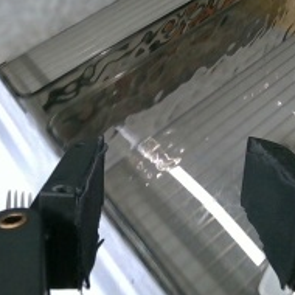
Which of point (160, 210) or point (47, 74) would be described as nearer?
point (160, 210)

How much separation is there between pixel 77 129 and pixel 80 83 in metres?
0.033

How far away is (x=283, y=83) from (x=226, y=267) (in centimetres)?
16.1

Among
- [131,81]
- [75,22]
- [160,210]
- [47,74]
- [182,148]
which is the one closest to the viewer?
[131,81]

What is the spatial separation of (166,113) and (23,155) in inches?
4.78

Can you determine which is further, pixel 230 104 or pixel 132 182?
pixel 230 104

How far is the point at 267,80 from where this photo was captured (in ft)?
0.935

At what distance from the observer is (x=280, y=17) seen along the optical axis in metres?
0.279

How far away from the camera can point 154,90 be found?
23.5 cm

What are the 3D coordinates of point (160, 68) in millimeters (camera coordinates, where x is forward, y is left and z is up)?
(223, -9, 52)

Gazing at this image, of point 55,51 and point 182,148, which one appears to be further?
point 55,51

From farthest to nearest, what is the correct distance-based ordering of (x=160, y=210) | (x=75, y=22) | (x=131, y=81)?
1. (x=75, y=22)
2. (x=160, y=210)
3. (x=131, y=81)

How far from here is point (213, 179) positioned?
0.240 metres

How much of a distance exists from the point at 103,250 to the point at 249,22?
0.197 m

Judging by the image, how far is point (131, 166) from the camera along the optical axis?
0.255 metres

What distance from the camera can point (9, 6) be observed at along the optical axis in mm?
309

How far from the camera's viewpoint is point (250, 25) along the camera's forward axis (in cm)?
25.8

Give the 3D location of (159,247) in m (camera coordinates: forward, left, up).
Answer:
(0.219, -0.007, -0.064)

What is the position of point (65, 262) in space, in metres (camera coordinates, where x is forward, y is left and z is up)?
(0.070, 0.017, -0.024)

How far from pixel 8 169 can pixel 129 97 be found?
122 millimetres

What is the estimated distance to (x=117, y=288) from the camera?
208 millimetres

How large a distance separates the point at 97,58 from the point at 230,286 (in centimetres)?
16.1

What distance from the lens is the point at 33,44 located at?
1.139ft
